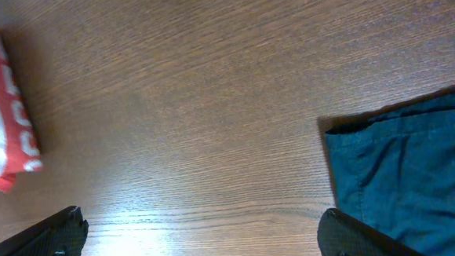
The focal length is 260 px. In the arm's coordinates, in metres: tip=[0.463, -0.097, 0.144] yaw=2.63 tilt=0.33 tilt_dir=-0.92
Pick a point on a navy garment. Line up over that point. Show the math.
Navy garment: at (393, 150)
Spot straight below the gripper: (252, 119)
Error right in the image ≈ 0.112 m
Error up in the image ≈ -0.014 m
Image right, in the arm's axes = (cos(yaw), sin(yaw)) = (cos(2.63), sin(2.63)) = (-0.872, 0.490)
Image up, in the arm's axes = (-sin(yaw), cos(yaw)) = (-0.490, -0.872)
Move = error right × image right + error up × image up = 0.112 × (-0.872, 0.490) + (-0.014) × (-0.490, -0.872) = (-0.091, 0.067) m
New position = tip + move = (0.463, -0.097) + (-0.091, 0.067) = (0.372, -0.030) m
Length of the move = √((-0.091)² + 0.067²) = 0.113 m
Lined up before moving (within 0.02 m)? 0.113 ≥ 0.02, so no
